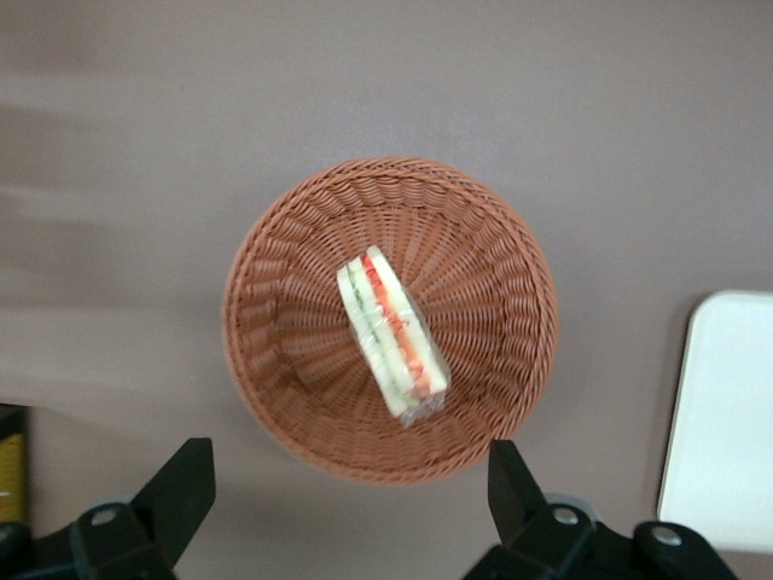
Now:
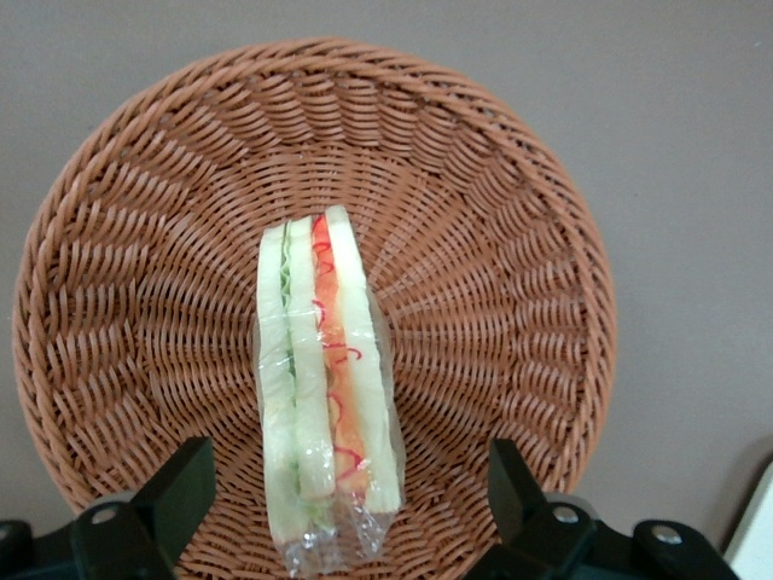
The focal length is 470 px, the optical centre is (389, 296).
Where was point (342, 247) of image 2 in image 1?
[382, 268]
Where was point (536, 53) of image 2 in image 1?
[460, 112]
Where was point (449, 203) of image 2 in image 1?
[435, 220]
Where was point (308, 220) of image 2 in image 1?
[358, 258]
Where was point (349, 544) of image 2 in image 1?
[427, 407]
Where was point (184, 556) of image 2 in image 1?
[349, 460]
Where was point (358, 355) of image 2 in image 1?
[407, 323]
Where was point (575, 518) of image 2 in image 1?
on the gripper
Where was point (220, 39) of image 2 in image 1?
[275, 170]
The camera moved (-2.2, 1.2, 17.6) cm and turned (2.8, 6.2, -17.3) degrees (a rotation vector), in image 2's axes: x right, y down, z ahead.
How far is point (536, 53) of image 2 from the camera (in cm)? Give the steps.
Match in image 1: (460, 112)
Lens distortion: small
Corrected for the turn = (460, 112) rotated by (-2.8, -6.2, 17.3) degrees = (455, 161)
Shift in y = 161 - 53 = 108 px
Pixels from centre = 161 - 296 = -135 px
Depth = (focal length * move down - pixels from centre * move ahead) / shift = (470 * 1.2 - (-135) * 17.6) / 108 = (564 - (-2376)) / 108 = 2940 / 108 = 27.2 cm
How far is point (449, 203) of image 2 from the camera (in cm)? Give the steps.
Match in image 1: (435, 220)
Lens distortion: small
Corrected for the turn = (435, 220) rotated by (-2.8, -6.2, 17.3) degrees = (401, 253)
Shift in y = 253 - 203 = 50 px
Pixels from centre = 253 - 296 = -43 px
Depth = (focal length * move down - pixels from centre * move ahead) / shift = (470 * 1.2 - (-43) * 17.6) / 50 = (564 - (-756.8)) / 50 = 1320.8 / 50 = 26.4 cm
